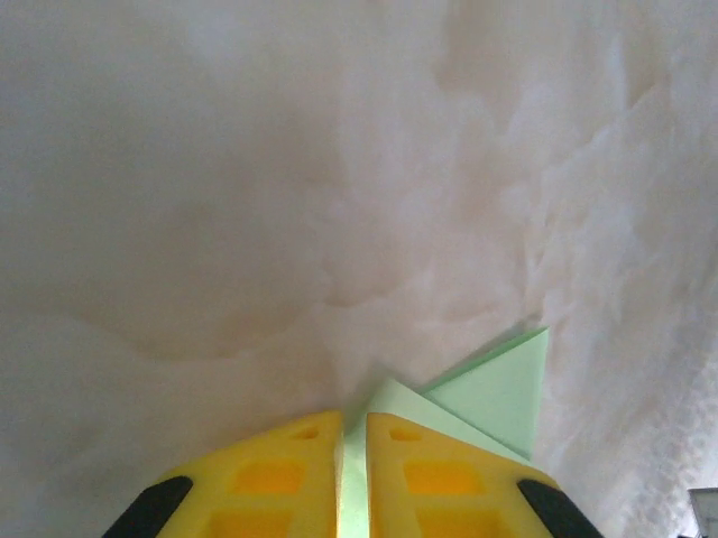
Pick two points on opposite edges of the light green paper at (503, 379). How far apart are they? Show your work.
Real size ≈ 3.5 cm
Endpoints: (474, 427), (533, 331)
Size in the image = sqrt((533 - 474)^2 + (427 - 331)^2) = 113 px
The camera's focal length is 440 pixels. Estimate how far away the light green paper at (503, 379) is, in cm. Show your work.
Distance from the camera = focal length * real size / size in the image = 440 * 3.5 / 113 = 13.6 cm
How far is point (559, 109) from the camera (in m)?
0.120
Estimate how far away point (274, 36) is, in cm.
6.8
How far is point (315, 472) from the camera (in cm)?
6.6
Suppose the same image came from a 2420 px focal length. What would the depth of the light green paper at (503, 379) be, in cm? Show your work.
Distance from the camera = focal length * real size / size in the image = 2420 * 3.5 / 113 = 75.0 cm
